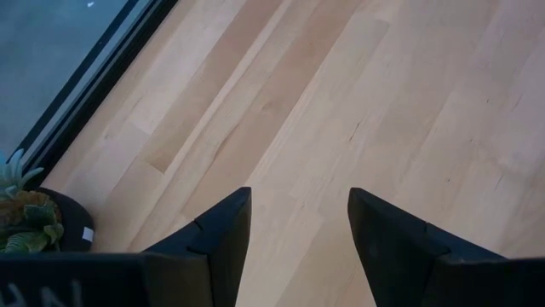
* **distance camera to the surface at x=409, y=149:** 0.286 meters
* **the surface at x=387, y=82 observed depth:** 0.310 meters
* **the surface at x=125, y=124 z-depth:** 0.363 meters
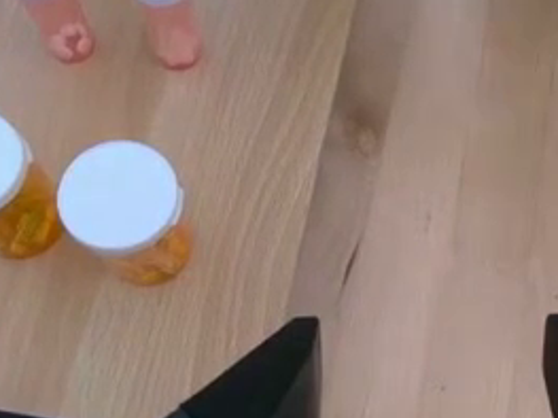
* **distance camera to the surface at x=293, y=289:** 0.375 meters
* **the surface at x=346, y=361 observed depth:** 0.360 meters
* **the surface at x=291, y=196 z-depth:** 0.347 meters
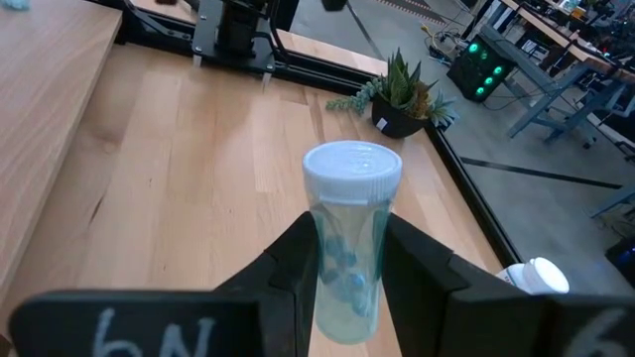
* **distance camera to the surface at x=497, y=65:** 2.968 meters
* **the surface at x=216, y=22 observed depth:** 0.531 meters
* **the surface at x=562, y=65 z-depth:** 2.888 meters
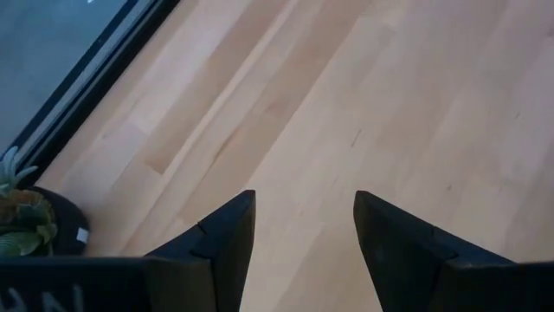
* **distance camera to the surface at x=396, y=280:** 0.075 meters
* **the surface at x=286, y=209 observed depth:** 0.296 meters
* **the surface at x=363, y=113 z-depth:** 0.309 meters
